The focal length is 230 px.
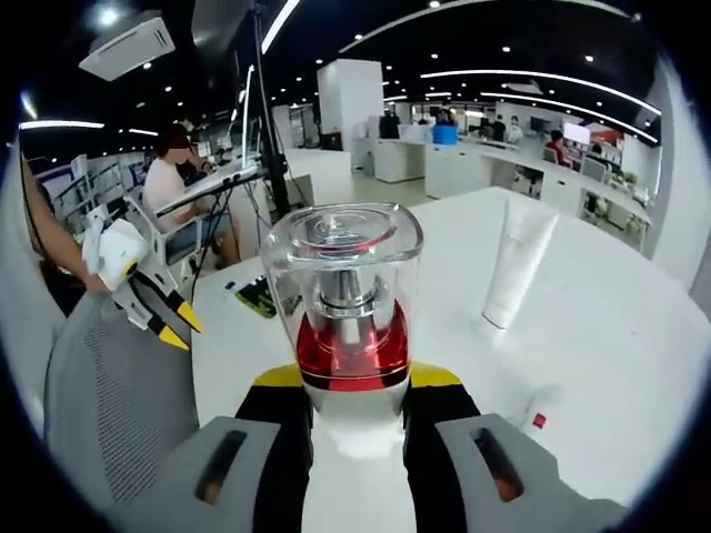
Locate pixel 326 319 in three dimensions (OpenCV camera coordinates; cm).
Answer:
(-0.9, 1.7, 6.7)

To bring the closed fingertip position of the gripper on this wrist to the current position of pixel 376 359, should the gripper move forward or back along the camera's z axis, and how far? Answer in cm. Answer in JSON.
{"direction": "back", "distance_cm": 5.8}

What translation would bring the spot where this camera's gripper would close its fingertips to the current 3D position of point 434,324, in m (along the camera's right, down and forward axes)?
(0.095, 0.031, 0.175)

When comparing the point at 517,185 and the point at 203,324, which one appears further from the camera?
the point at 517,185

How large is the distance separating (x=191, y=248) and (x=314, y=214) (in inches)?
64.41

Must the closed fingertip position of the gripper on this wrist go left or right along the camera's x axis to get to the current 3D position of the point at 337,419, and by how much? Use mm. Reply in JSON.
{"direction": "left", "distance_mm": 20}

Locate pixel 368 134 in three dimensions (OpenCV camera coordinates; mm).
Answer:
(197, -2311, 3831)

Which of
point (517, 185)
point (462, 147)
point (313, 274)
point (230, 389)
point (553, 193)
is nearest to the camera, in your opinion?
point (313, 274)

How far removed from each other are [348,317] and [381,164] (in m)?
3.886

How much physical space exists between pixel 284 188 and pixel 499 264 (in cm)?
63.9

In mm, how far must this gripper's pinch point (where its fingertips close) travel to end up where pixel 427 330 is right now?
191

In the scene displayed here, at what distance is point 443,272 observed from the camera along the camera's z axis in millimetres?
399

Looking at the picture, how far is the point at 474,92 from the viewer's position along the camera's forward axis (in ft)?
13.473

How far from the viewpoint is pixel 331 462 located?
0.160 m

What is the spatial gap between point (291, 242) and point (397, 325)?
4.1 centimetres

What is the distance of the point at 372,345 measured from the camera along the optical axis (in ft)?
0.227

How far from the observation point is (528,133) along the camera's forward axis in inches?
140.08

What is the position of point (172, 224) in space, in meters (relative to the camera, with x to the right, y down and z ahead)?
(-1.142, -0.230, 1.113)

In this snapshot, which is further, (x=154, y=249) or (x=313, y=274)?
(x=154, y=249)

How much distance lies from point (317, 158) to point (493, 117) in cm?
488.0

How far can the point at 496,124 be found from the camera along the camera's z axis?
161.99 inches

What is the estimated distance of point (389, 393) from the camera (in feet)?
0.239

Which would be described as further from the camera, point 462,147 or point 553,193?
point 462,147

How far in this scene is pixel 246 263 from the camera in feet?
1.559

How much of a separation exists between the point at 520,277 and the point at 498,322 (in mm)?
71

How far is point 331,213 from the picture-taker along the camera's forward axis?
0.256 feet

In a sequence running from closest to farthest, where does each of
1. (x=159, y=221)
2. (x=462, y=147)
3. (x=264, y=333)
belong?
(x=264, y=333), (x=159, y=221), (x=462, y=147)
